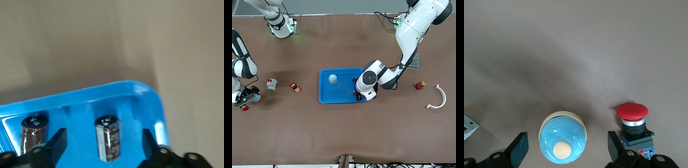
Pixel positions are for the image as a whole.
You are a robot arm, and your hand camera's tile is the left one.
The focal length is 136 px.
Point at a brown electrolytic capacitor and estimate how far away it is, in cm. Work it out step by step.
Pixel: (108, 138)
Endpoints: (106, 115), (109, 161)
Apparent size = sqrt((109 - 106)^2 + (161 - 115)^2) = 46 px
True size ≈ 5.5 cm
Depth = focal length * true size / apparent size = 136 * 5.5 / 46 = 16.3 cm
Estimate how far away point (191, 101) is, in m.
0.162
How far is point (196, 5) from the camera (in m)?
0.137
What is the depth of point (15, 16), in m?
0.154
